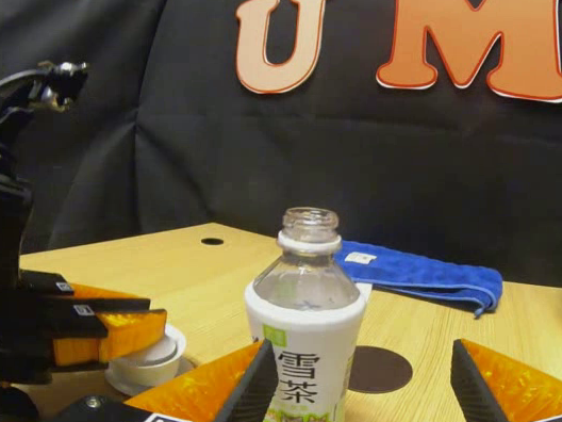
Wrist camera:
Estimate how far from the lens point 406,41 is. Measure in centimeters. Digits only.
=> 44.0
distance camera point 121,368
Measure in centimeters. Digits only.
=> 20.4
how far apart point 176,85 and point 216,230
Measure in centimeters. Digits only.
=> 41.9
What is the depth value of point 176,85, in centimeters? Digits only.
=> 77.7
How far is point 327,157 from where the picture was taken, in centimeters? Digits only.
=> 58.7
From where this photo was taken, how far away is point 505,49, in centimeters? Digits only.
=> 34.6
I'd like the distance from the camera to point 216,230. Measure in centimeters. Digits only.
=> 77.4
